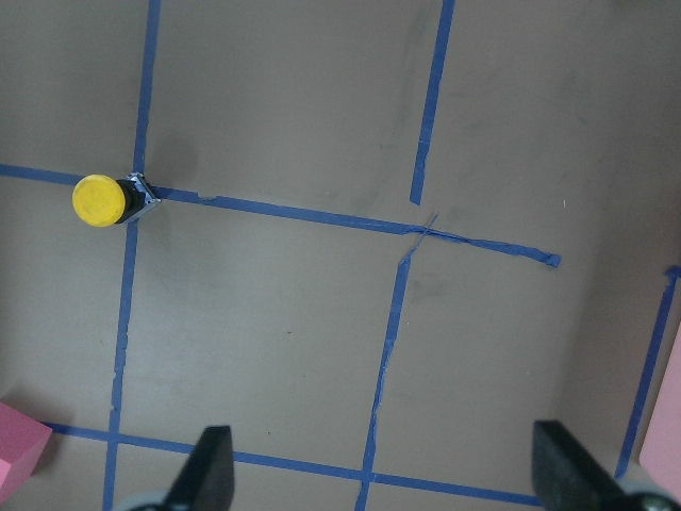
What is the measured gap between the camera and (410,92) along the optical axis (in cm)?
41.8

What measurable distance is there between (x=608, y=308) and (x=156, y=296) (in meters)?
0.405

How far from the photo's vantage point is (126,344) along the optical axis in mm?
455

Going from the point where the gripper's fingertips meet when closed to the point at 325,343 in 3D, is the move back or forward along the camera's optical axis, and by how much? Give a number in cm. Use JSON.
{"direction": "forward", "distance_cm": 28.9}

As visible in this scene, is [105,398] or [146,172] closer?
[146,172]

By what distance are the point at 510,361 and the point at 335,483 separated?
200 millimetres

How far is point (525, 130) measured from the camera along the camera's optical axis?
0.420 metres

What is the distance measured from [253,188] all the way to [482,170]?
0.199m

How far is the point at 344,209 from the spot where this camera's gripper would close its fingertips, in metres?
0.290

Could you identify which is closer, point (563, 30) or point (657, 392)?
point (563, 30)

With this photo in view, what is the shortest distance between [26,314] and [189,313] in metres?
0.153

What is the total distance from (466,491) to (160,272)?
0.350 metres

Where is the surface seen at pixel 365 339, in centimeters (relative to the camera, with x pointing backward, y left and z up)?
(-44.8, -2.2, -7.4)

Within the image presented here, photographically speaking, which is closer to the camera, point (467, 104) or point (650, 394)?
point (467, 104)

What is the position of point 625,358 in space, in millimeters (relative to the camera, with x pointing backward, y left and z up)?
(-444, -256, -91)

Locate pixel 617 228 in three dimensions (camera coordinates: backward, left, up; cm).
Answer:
(-42.9, -24.0, 2.5)

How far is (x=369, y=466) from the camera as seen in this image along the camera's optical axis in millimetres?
464

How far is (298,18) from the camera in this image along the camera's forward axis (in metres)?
0.413

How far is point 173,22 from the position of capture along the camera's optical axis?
1.365ft

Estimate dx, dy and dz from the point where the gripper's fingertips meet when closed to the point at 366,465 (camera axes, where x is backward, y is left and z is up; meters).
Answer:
(-0.303, -0.011, -0.138)

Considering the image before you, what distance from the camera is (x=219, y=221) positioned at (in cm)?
43.7

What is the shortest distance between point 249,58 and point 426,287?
0.820ft

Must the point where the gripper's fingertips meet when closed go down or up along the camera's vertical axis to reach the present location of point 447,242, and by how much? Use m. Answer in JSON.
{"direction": "up", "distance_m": 0.071}

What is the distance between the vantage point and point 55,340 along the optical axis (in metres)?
0.456

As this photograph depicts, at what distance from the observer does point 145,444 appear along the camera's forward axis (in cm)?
46.7
